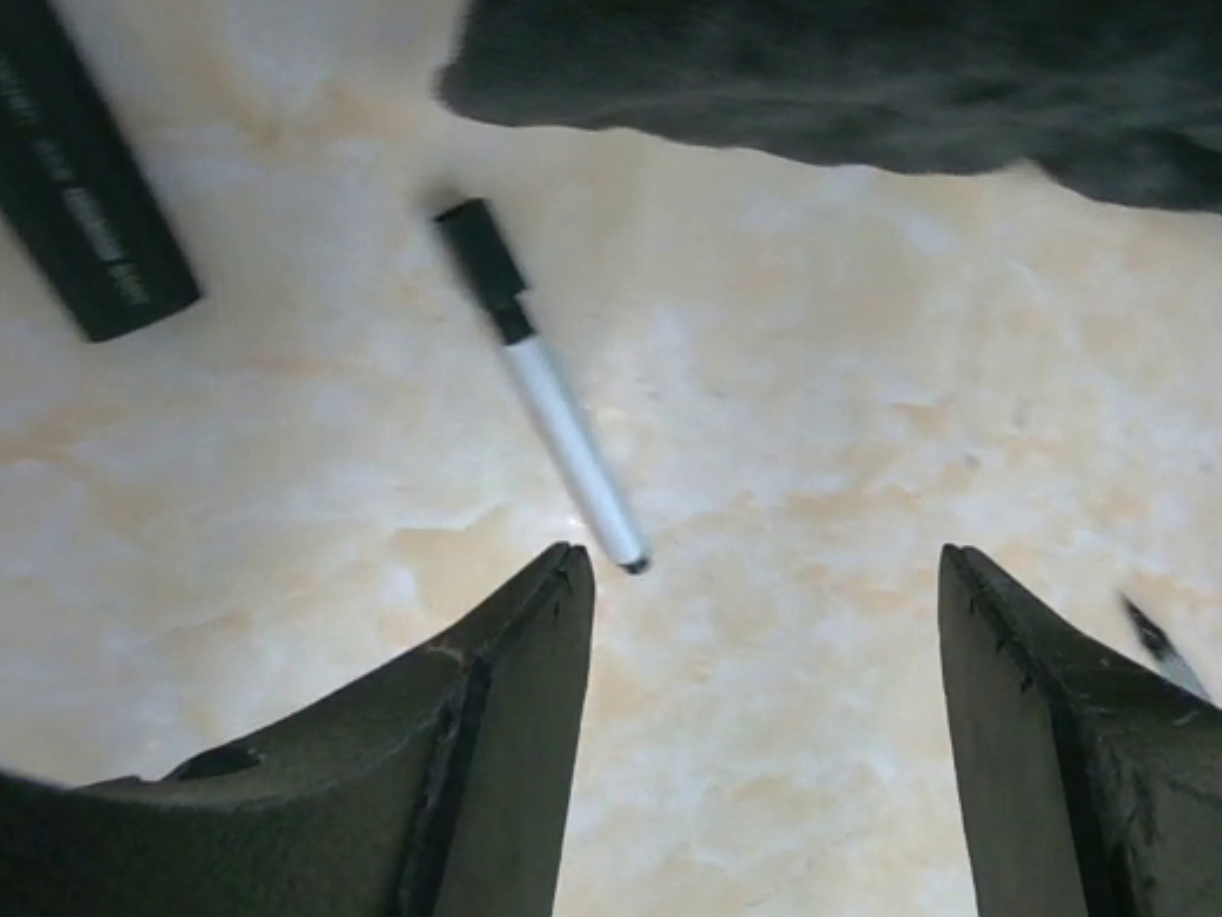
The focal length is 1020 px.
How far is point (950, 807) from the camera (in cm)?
36.5
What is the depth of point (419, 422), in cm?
24.3
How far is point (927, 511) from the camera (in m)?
0.331
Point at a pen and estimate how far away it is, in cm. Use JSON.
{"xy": [466, 226], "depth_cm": 22.8}
